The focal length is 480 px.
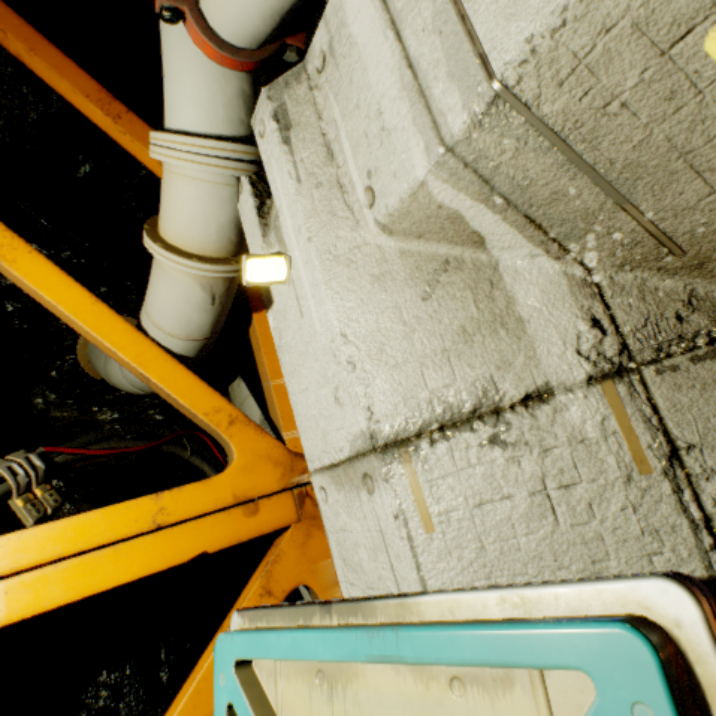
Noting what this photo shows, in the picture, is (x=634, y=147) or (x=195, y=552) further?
(x=195, y=552)

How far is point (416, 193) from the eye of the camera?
1499mm

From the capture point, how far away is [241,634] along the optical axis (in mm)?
1684

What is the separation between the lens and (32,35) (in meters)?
3.21

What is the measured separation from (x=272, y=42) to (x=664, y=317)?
6.57 ft

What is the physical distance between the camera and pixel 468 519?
1519 mm

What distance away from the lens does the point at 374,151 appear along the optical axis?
1.61m

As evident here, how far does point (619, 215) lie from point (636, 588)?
90 cm

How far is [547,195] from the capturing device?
4.31ft

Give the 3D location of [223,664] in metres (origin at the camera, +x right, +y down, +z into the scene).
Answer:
(-0.48, 1.08, 1.72)

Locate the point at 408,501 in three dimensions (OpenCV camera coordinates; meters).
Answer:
(0.17, 0.47, 1.60)

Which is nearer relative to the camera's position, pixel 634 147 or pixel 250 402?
pixel 634 147

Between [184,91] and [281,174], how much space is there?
2.38 ft

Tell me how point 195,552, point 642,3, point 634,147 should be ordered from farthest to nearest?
point 195,552, point 634,147, point 642,3

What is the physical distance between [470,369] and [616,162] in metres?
0.70

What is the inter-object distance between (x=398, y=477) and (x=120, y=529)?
1715mm

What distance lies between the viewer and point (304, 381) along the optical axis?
207 cm

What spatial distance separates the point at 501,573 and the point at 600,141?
4.01ft

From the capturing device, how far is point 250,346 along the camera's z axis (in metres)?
3.95

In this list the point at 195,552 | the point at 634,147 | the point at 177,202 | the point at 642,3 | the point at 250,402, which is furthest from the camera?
the point at 250,402

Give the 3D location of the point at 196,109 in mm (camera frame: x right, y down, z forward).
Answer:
(-762, -1172, 2196)

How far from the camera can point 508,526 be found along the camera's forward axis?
1.47 m

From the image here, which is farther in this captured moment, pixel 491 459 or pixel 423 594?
pixel 491 459
